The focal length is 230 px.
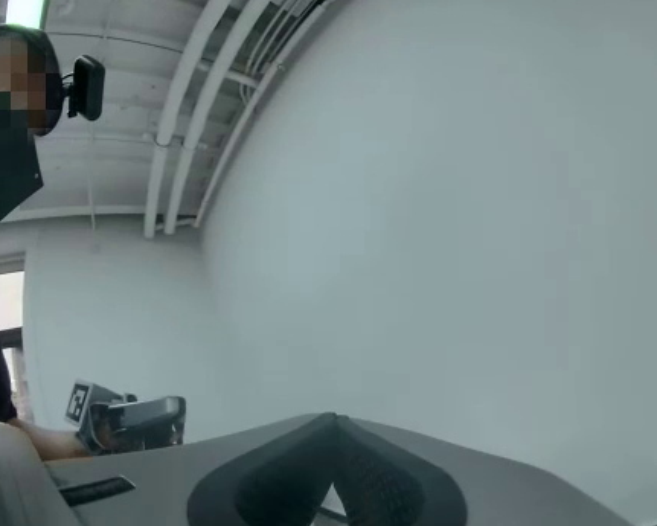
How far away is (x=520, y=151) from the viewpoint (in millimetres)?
620

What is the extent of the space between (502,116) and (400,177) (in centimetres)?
45.7

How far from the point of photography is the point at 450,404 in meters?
0.751

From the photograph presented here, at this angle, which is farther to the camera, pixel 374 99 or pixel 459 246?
pixel 374 99

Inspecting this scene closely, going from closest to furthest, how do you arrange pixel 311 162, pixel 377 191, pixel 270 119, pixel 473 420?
pixel 473 420
pixel 377 191
pixel 311 162
pixel 270 119

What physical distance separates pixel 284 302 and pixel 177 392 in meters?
1.512

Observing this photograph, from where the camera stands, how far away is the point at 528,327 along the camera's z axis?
1.966 ft

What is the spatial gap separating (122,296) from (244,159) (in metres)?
1.822

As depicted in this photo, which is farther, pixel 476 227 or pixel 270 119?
pixel 270 119

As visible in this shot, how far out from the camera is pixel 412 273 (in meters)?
0.898

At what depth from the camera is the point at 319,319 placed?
1.264 metres

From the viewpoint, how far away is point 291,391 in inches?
57.76

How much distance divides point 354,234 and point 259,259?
2.900 ft

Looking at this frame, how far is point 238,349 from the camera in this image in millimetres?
2049

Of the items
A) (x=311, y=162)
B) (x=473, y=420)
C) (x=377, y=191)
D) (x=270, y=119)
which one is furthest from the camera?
(x=270, y=119)

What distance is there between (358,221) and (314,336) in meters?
0.693

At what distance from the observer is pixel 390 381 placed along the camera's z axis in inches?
37.08

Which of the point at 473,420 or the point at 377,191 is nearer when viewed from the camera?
the point at 473,420

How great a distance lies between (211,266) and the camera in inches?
97.72

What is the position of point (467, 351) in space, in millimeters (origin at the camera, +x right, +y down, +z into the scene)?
(517, 316, 733)

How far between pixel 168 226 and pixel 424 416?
2.887 metres

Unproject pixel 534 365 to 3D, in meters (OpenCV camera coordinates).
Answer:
(0.697, 0.321, 0.568)

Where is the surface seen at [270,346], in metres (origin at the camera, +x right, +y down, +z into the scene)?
(-0.442, 0.626, 1.634)
